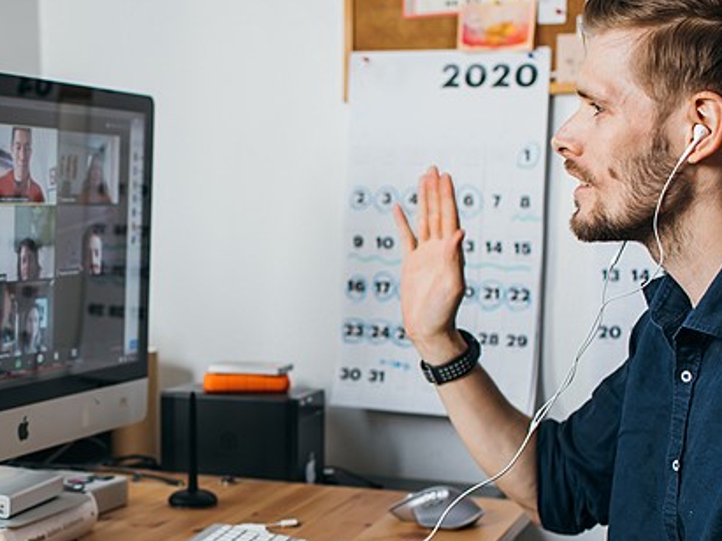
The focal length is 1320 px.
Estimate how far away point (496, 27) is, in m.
2.25
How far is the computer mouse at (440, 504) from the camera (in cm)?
188.1
